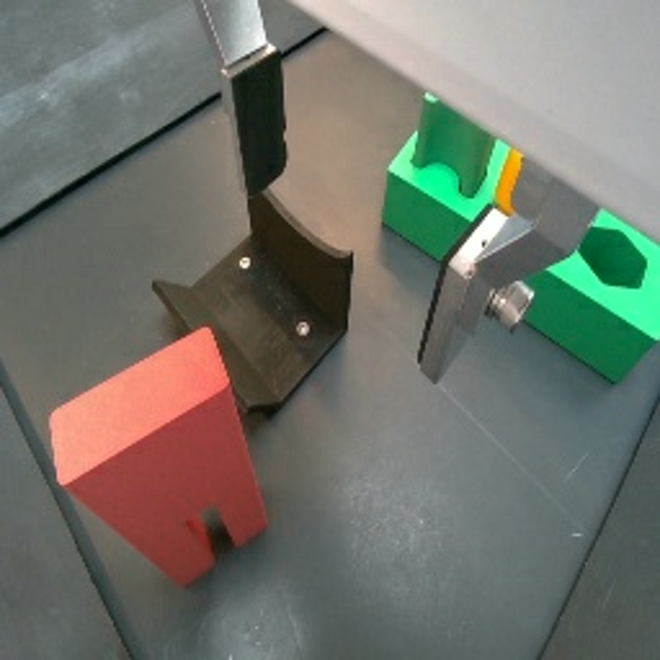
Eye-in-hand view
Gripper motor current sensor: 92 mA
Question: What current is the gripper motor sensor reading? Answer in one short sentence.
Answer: The gripper motor current sensor reads 92 mA.

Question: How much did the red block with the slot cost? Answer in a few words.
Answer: Can't tell from the photo

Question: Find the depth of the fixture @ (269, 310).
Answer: 13.6 inches

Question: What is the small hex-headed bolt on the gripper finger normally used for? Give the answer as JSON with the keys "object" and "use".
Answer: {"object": "bolt", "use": "fastening parts together"}

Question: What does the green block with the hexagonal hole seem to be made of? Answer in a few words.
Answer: Plastic, by the look of it

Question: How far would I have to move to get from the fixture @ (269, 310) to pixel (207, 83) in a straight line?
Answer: 10.4 inches

